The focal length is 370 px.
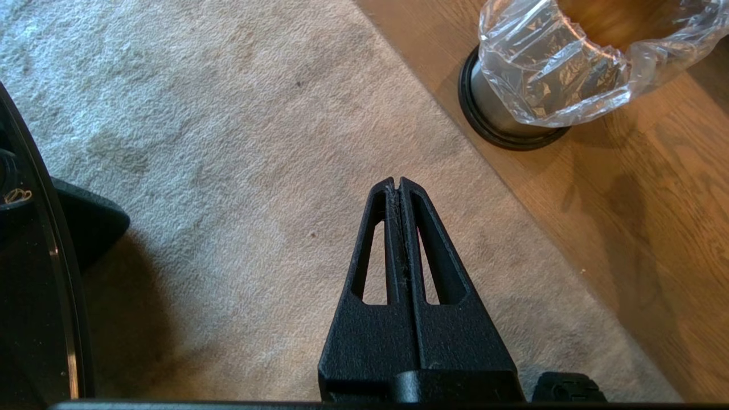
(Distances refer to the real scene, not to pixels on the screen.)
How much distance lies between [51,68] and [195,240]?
436mm

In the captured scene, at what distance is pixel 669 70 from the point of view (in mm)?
387

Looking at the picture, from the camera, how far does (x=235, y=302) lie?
2.150 feet

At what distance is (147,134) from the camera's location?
2.253 feet

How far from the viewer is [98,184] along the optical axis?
2.218 ft

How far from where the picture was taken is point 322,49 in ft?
2.33

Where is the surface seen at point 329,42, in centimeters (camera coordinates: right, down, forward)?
(-6.8, -32.7, 71.3)

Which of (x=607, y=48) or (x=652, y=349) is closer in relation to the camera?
(x=607, y=48)

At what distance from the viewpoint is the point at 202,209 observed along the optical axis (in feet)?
2.21

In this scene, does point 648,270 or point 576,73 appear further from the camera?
point 648,270

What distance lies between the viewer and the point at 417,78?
2.330 ft

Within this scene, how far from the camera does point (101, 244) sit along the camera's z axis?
24.45 inches

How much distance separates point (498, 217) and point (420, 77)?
0.30 metres

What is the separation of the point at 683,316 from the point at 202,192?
0.91 metres

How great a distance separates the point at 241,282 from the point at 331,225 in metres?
0.19

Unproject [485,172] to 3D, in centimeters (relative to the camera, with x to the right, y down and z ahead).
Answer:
(22.5, -7.3, 69.2)

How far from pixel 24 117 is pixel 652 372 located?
1233mm

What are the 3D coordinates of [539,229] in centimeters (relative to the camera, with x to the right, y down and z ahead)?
(32.1, 3.3, 68.2)

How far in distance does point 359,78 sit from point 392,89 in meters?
0.07

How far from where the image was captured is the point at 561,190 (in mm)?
693

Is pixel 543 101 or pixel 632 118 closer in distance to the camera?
pixel 543 101
